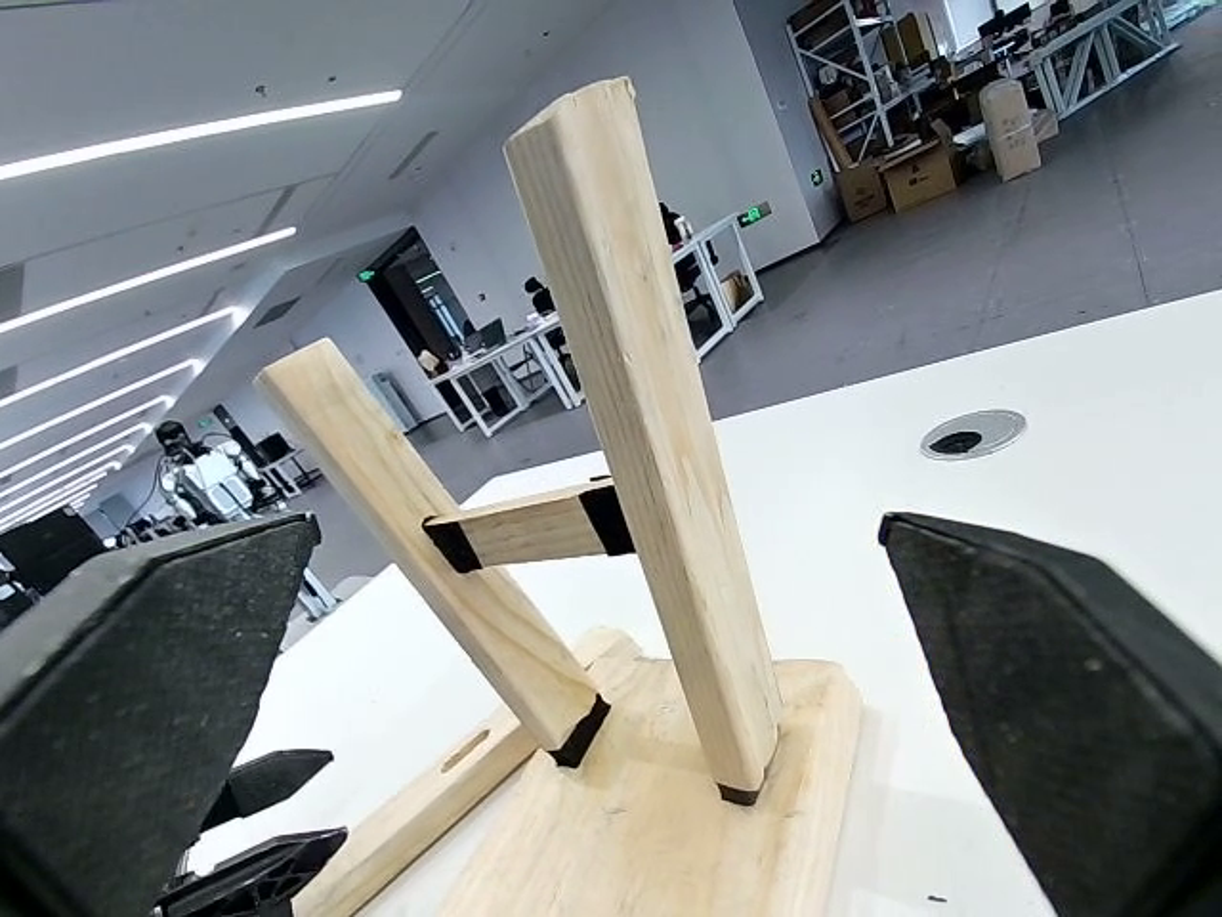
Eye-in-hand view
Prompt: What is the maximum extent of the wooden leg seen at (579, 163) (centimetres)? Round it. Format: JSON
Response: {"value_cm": 22}

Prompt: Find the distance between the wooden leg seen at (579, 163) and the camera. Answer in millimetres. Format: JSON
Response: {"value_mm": 127}

